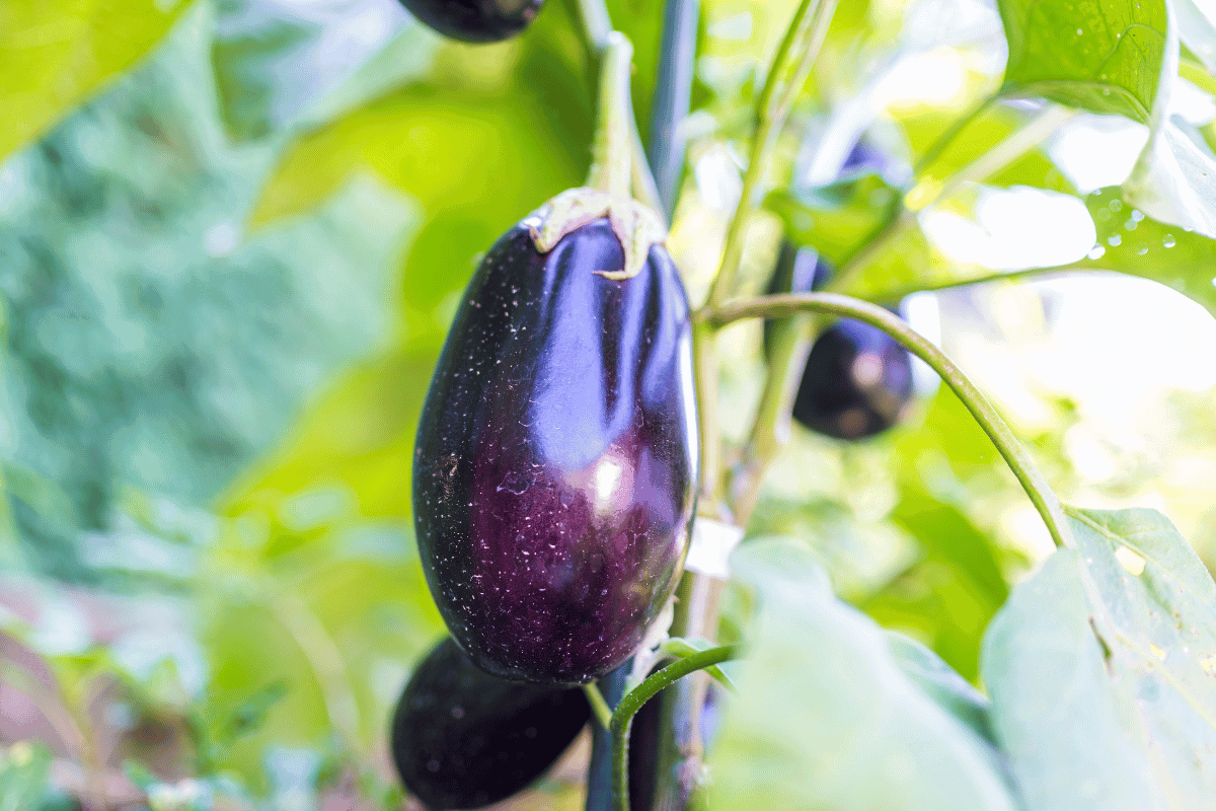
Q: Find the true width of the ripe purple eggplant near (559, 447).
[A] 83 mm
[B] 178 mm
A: [A] 83 mm
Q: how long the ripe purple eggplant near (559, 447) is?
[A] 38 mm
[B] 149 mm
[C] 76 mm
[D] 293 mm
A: [B] 149 mm
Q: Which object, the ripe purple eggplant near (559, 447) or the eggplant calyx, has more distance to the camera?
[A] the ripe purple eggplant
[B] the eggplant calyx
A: [B] the eggplant calyx
